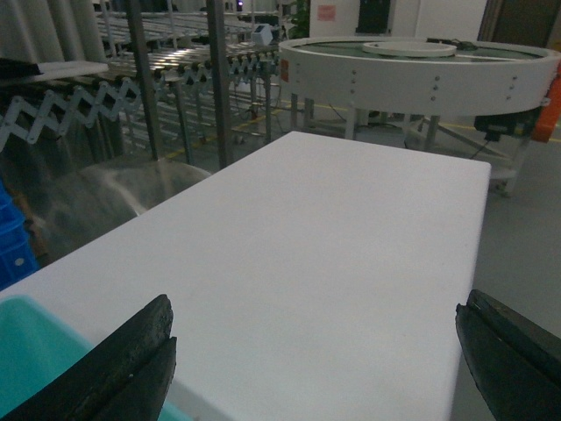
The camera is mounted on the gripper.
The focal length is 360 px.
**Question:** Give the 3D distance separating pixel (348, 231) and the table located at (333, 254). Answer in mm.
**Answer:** 65 millimeters.

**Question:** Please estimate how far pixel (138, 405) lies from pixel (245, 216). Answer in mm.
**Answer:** 497 millimeters.

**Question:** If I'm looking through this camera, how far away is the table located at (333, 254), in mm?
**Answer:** 487 millimeters.

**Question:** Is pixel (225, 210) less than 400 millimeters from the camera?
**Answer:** Nope.

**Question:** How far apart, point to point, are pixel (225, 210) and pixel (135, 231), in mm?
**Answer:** 143 millimeters.

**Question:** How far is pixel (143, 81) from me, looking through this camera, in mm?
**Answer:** 1351 millimeters.

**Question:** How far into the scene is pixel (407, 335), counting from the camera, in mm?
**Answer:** 366 millimeters.

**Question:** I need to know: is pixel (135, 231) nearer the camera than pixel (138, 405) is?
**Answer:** Nope.

